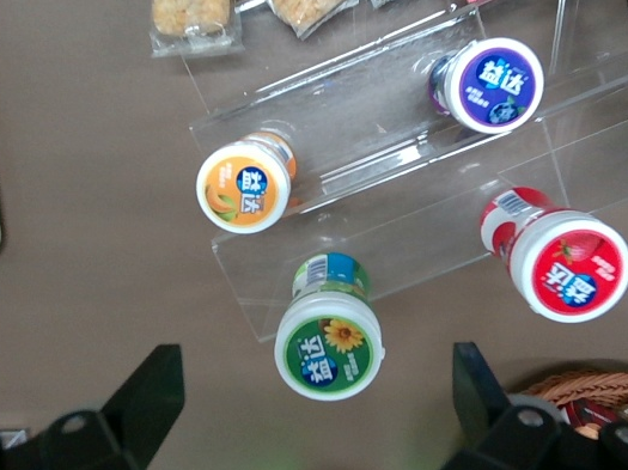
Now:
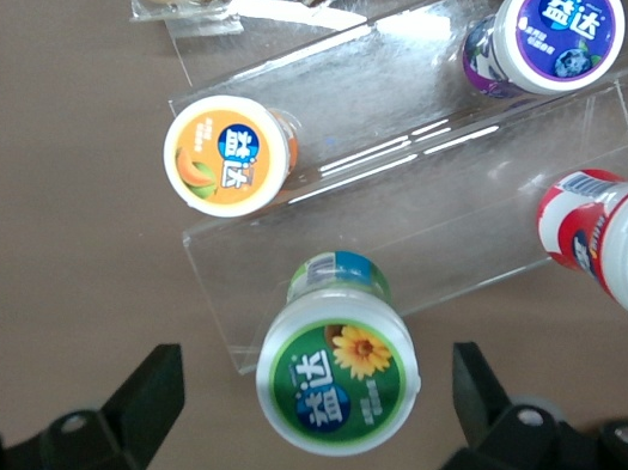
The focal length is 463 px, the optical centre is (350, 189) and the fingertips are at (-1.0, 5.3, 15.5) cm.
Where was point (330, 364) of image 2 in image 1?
[323, 343]
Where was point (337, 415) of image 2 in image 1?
[329, 375]
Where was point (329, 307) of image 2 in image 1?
[321, 308]
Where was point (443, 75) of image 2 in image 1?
[415, 95]
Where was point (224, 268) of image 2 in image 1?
[243, 267]
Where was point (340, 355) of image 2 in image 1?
[329, 338]
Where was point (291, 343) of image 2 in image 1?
[296, 331]
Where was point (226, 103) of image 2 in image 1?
[241, 151]
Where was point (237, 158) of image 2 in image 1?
[251, 191]
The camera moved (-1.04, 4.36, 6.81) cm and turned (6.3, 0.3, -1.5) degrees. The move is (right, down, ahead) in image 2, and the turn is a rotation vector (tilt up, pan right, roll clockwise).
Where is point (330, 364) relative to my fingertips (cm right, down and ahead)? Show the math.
Match in image 1: (323, 343)
Lens distortion: small
Corrected for the turn = (323, 343) rotated by (-6.3, -0.3, 1.5) degrees = (314, 401)
Shift in y = 401 - 364 = 37 px
Pixels from centre = 401 - 189 = 212 px
Depth = (focal length * move down - pixels from centre * move ahead) / shift = (463 * 4.36 - 212 * 6.81) / 37 = (2018.68 - 1443.72) / 37 = 574.96 / 37 = 15.5 cm
Right of the camera = (x - centre x) * depth / focal length = (330 - 350) * 15.5 / 463 = -0.7 cm
Down from the camera = (y - centre y) * depth / focal length = (364 - 189) * 15.5 / 463 = 5.9 cm
Offset = (right, down, depth) - fingertips = (-0.7, 5.9, 15.5) - (-1.0, 5.3, 15.5) = (0.3, 0.6, 0.0) cm
Is that point where the fingertips would close? yes
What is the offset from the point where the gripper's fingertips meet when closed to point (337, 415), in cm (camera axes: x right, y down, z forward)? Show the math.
Match in image 1: (329, 375)
Lens distortion: small
Corrected for the turn = (329, 375) rotated by (-6.3, -0.3, 1.5) degrees = (320, 436)
Shift in y = 436 - 415 = 21 px
Pixels from centre = 436 - 189 = 247 px
Depth = (focal length * move down - pixels from centre * move ahead) / shift = (463 * 4.36 - 247 * 6.81) / 21 = (2018.68 - 1682.07) / 21 = 336.61 / 21 = 16.0 cm
Right of the camera = (x - centre x) * depth / focal length = (337 - 350) * 16.0 / 463 = -0.4 cm
Down from the camera = (y - centre y) * depth / focal length = (415 - 189) * 16.0 / 463 = 7.8 cm
Offset = (right, down, depth) - fingertips = (-0.4, 7.8, 16.0) - (-1.0, 5.3, 15.5) = (0.6, 2.5, 0.5) cm
Is that point where the fingertips would close? no
